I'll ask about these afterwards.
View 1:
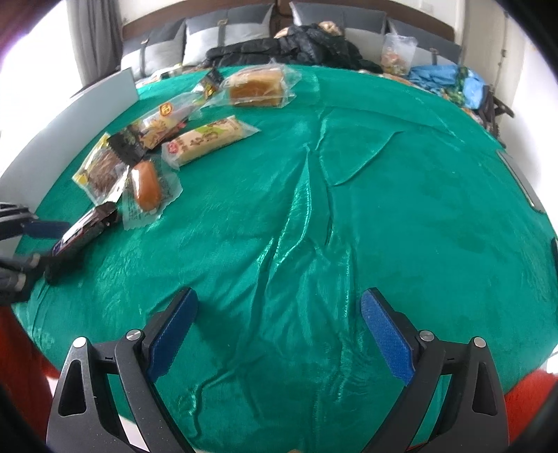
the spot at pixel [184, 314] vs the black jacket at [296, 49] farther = black jacket at [296, 49]
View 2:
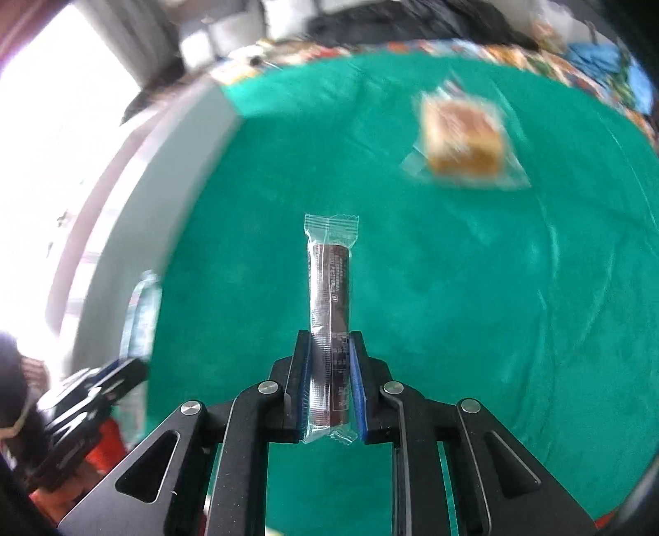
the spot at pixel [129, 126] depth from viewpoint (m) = 0.37
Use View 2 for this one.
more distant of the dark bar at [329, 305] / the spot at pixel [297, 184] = spot at pixel [297, 184]
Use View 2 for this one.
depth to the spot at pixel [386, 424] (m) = 0.06
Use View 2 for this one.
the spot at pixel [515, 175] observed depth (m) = 0.17
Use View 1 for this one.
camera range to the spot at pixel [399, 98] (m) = 0.34
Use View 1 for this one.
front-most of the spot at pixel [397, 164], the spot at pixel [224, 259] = spot at pixel [224, 259]
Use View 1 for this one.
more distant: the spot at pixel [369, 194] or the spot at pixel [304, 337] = spot at pixel [369, 194]
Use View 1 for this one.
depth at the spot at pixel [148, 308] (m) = 0.11
